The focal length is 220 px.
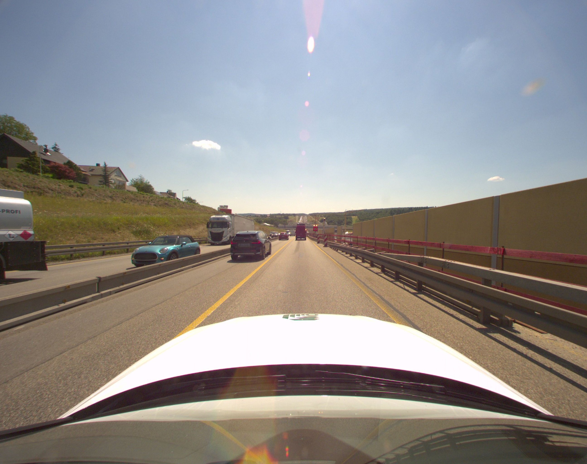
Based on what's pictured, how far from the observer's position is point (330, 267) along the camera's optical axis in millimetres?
9390

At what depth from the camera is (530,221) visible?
25.0ft

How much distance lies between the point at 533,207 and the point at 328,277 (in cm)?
745

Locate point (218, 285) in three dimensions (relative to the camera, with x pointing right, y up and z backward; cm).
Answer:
(-230, -156, -637)

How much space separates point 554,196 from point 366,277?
6.37 metres

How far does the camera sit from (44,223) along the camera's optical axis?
768 centimetres

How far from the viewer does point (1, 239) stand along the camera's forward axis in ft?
21.3

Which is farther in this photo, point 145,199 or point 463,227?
point 145,199

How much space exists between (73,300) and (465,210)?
1442cm

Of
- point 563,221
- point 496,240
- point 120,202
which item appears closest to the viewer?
point 563,221

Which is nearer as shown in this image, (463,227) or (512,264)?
(512,264)

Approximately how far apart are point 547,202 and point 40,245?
1709 centimetres

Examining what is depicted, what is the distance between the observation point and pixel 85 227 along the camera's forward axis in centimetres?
1924

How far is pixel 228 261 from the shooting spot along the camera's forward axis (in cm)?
1151

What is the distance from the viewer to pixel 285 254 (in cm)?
1481

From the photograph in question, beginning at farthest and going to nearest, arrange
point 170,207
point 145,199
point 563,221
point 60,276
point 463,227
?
point 170,207 > point 145,199 > point 463,227 > point 60,276 > point 563,221

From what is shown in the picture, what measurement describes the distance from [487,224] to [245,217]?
103 ft

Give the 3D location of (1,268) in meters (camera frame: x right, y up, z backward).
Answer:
(-8.80, -1.10, -6.52)

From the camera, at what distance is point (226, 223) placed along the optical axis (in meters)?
29.5

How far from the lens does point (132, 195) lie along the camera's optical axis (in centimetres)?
4972

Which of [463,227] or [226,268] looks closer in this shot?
[226,268]

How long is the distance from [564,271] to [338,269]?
6.77m

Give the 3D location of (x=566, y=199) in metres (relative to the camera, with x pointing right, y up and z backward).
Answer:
(8.09, 0.94, -6.62)
